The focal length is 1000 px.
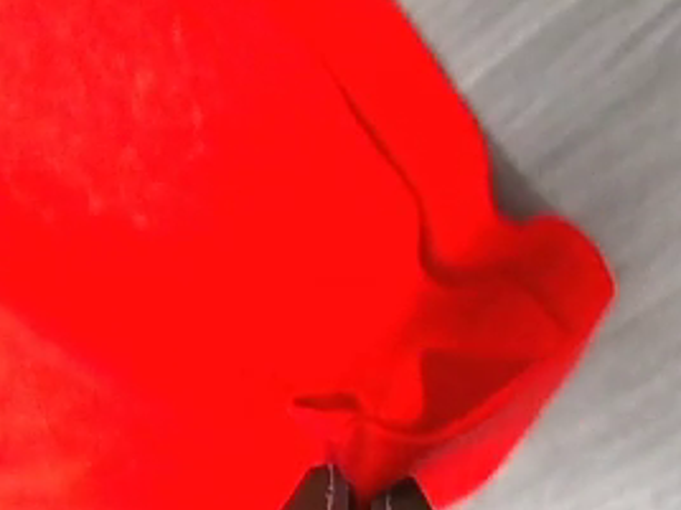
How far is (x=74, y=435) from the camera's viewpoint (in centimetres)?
25.0

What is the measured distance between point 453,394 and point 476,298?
20 millimetres

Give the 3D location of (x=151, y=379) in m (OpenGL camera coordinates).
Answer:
(-0.044, -0.030, -0.234)

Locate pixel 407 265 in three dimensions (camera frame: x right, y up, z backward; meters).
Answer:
(0.013, -0.002, -0.197)

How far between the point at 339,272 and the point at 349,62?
0.041 metres

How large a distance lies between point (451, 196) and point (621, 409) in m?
0.052

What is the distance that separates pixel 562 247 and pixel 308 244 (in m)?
0.053

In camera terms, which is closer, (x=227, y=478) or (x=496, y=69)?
(x=496, y=69)

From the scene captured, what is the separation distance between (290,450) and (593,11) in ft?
0.378

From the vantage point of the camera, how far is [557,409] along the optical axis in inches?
7.50

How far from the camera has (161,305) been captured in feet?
0.748

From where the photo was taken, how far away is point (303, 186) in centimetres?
20.4

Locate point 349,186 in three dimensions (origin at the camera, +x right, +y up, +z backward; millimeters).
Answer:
(2, 13, -199)

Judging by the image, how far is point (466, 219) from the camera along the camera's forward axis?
0.188 m

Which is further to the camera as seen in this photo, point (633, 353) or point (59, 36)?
point (59, 36)

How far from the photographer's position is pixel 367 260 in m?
0.200

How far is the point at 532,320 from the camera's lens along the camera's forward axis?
190mm

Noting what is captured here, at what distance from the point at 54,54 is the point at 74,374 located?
0.075 metres

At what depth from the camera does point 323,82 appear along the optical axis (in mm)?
197

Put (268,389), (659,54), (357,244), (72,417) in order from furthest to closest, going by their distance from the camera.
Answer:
(72,417) → (268,389) → (357,244) → (659,54)

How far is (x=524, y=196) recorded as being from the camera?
0.184 meters

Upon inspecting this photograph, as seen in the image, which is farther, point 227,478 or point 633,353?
point 227,478

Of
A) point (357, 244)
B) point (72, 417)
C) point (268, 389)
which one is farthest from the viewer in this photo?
point (72, 417)
